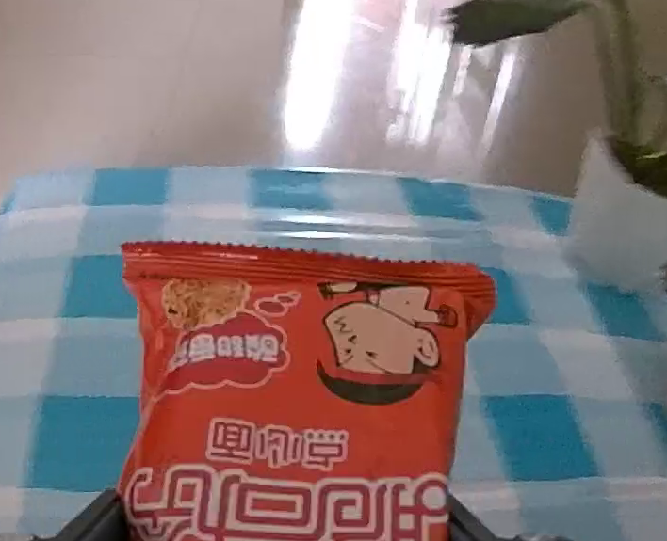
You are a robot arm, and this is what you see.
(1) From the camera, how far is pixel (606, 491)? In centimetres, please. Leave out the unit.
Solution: 32.0
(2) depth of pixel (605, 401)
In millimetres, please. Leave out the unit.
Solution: 375
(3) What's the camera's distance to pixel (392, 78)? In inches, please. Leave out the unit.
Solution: 63.6
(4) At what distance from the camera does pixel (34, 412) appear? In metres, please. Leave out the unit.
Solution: 0.309
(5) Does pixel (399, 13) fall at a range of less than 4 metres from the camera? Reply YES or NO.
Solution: YES
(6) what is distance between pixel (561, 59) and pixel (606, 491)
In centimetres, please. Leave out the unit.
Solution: 75.2
